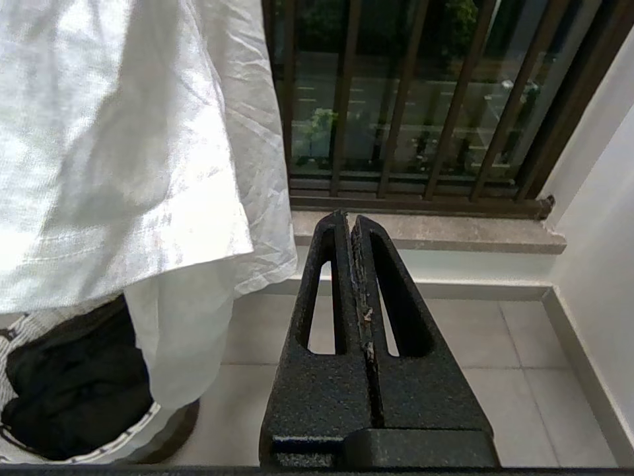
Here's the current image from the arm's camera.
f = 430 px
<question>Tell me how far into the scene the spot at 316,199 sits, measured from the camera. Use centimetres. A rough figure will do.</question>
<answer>115cm.</answer>
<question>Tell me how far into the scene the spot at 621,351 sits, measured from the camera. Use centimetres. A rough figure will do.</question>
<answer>103cm.</answer>
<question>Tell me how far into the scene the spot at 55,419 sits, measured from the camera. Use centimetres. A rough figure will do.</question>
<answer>73cm.</answer>
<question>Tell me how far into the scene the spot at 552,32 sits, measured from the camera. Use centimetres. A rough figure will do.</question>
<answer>92cm.</answer>
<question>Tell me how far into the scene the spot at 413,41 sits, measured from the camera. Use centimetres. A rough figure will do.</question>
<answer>92cm.</answer>
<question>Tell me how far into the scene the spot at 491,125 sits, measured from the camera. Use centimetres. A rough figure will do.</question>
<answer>109cm.</answer>
